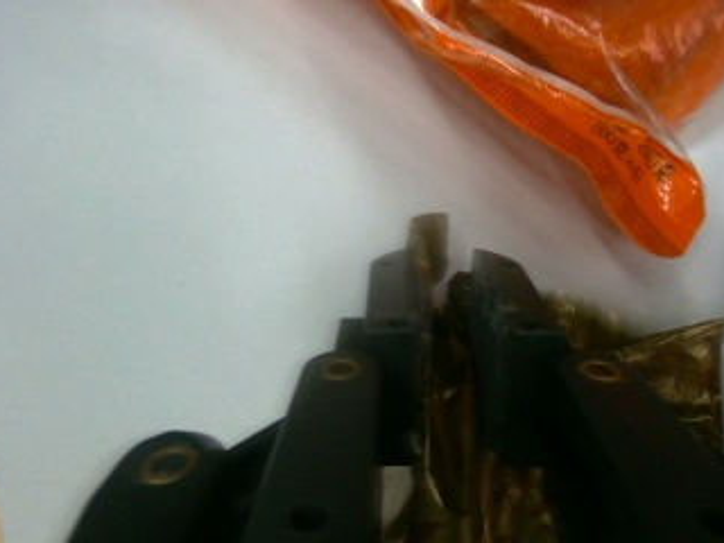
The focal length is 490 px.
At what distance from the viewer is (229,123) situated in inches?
5.11

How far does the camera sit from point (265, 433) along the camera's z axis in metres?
0.070

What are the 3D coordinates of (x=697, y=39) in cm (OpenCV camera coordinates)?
(7.9, -5.4, 11.0)

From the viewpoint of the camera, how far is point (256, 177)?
125 mm

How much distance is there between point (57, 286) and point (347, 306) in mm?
70

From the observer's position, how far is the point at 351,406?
0.208 feet

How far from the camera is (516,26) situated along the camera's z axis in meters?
0.110

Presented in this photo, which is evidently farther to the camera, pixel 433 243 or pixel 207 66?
pixel 207 66

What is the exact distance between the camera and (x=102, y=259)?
0.123 meters

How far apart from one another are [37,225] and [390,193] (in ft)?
0.287

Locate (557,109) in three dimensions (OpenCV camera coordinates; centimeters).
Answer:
(4.2, -3.5, 10.4)

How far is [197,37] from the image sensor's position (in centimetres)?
13.7

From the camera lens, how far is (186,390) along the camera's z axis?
0.113 meters

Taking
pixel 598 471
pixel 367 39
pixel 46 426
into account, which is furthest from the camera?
pixel 367 39

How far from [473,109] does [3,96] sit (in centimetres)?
12.5

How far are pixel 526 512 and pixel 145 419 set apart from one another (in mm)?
82

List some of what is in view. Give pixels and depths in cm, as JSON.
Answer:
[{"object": "crinkled gold foil", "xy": [605, 340], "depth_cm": 10.5}]
